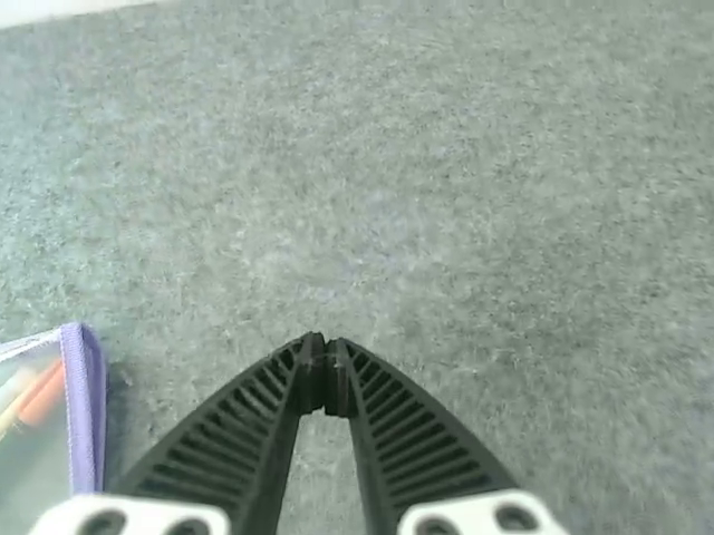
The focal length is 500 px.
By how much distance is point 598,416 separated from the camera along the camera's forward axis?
25.6 cm

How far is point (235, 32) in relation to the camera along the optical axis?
47.1 cm

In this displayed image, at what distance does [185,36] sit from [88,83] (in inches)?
3.85

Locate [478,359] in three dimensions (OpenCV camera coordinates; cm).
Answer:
(6.1, 5.0, 27.8)

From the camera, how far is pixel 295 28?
46.4cm

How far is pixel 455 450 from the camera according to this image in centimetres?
9.1

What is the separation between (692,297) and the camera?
0.934ft

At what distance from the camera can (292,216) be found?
0.35 meters

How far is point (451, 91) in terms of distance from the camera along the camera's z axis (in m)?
0.40

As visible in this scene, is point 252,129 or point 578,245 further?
point 252,129

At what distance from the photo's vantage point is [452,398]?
0.27 m

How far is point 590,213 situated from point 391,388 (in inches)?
10.21

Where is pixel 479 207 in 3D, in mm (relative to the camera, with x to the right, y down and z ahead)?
(74, -40, 334)

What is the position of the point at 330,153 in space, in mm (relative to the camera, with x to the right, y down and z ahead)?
(-27, -86, 374)

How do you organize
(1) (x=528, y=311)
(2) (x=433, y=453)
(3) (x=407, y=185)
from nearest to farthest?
(2) (x=433, y=453) < (1) (x=528, y=311) < (3) (x=407, y=185)

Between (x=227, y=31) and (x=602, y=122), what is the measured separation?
0.34m

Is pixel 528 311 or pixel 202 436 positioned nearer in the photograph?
pixel 202 436

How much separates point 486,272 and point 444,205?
58 millimetres

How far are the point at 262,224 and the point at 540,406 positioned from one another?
20.8cm

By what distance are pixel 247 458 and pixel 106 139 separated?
0.40 meters

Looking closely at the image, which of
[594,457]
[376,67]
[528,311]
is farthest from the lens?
[376,67]

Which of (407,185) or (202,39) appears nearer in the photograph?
(407,185)

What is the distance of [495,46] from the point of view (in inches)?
16.49
